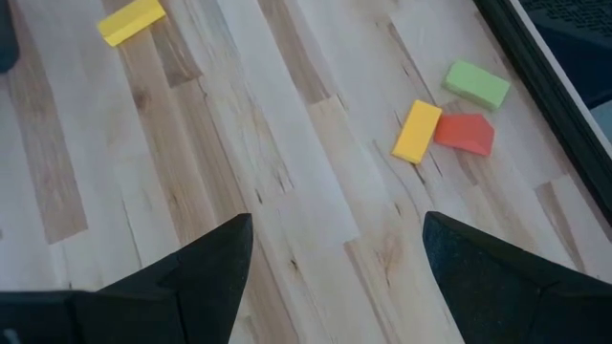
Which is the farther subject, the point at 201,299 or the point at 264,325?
the point at 264,325

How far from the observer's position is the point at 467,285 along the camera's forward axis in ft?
0.27

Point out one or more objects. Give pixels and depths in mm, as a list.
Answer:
- yellow block (417, 131): 314 mm
- red block (465, 134): 308 mm
- green block (477, 85): 319 mm

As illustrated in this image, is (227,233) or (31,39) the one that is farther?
(31,39)

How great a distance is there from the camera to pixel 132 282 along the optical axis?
6.1 cm

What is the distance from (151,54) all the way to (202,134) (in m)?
0.12

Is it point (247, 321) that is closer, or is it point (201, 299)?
point (201, 299)

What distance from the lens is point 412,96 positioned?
33.6cm

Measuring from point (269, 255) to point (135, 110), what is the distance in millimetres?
223

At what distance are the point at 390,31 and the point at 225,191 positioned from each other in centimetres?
25.7

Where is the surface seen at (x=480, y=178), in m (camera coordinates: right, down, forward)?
(0.175, 0.003, 0.316)

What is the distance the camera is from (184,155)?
0.34 m

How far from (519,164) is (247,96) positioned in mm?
297

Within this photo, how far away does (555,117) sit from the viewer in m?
0.32

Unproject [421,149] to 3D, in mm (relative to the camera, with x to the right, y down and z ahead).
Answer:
(112, -26, 310)

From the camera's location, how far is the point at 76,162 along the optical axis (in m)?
0.34

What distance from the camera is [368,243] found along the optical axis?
0.31 m

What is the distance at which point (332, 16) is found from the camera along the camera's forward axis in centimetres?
35.8
